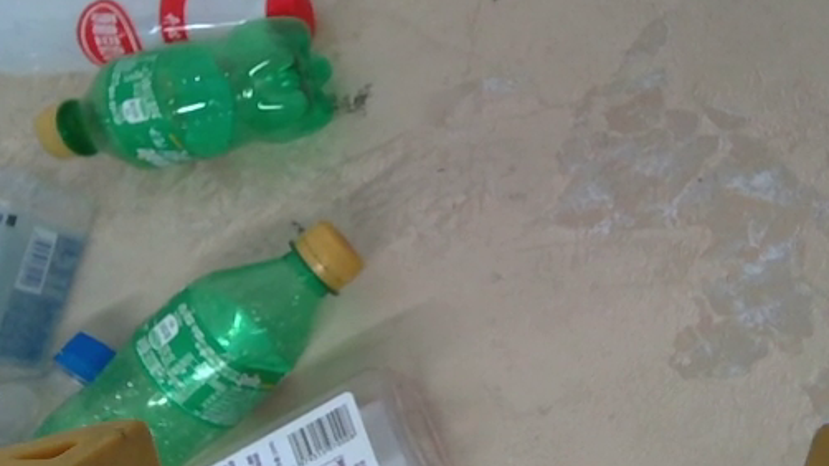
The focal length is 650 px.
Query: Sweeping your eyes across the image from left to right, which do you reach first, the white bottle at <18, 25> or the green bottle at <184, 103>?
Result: the white bottle
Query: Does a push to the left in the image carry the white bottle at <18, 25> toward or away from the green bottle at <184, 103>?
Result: away from
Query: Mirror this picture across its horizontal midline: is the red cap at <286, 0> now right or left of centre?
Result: left
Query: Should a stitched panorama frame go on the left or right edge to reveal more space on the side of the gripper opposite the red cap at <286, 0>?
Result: right
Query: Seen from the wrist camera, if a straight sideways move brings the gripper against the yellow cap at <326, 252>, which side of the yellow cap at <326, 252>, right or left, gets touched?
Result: right
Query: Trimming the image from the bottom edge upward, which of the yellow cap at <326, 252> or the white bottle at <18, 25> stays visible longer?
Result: the white bottle
